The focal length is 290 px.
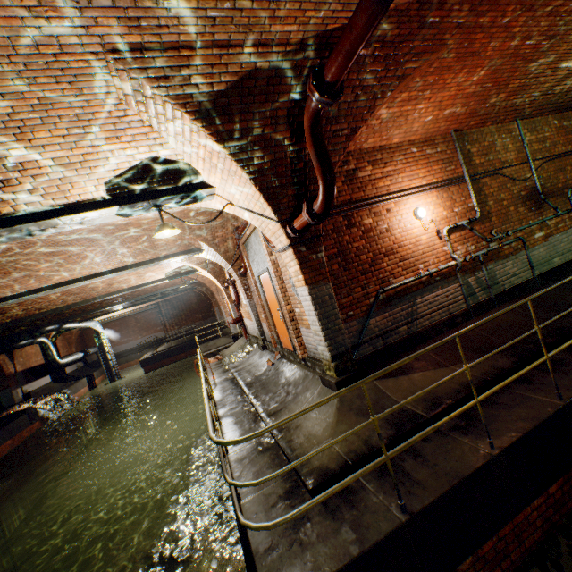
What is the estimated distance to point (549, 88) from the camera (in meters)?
6.27

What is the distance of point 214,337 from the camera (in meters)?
21.9

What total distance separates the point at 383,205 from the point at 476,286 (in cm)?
282

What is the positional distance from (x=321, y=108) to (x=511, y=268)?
619 centimetres

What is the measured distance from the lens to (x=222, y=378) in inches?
380

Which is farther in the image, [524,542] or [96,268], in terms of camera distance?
[96,268]

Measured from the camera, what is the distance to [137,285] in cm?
1331

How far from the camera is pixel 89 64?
98.7 inches

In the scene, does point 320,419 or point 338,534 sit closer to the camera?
point 338,534

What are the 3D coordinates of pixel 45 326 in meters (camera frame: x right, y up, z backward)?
(-13.71, -2.31, -16.28)

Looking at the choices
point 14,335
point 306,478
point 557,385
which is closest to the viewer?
point 306,478

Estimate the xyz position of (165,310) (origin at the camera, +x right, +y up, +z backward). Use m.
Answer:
(-11.49, -2.35, -27.34)

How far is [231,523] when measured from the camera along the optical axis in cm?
962

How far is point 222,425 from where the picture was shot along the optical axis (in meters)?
5.95

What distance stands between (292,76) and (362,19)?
127 centimetres

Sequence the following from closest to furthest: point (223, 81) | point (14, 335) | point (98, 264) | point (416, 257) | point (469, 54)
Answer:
1. point (223, 81)
2. point (469, 54)
3. point (416, 257)
4. point (98, 264)
5. point (14, 335)

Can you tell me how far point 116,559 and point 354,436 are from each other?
41.6 feet

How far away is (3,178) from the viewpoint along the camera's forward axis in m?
3.32

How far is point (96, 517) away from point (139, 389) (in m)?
21.1

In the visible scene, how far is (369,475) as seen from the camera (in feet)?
10.8

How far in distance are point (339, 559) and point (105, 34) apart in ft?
15.7

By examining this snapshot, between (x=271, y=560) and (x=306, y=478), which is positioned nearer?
(x=271, y=560)

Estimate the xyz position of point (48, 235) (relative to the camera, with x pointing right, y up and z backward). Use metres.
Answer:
(-4.55, 0.97, -5.49)
